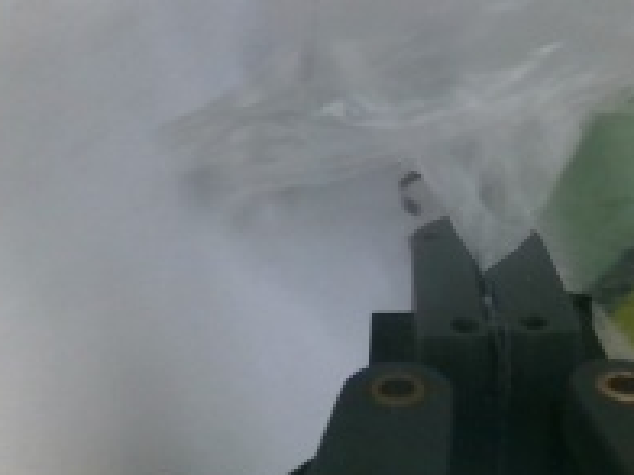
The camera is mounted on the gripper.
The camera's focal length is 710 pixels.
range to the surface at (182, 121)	0.187 m
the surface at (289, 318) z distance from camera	0.152 m
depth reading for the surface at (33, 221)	0.186 m
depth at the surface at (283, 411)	0.144 m
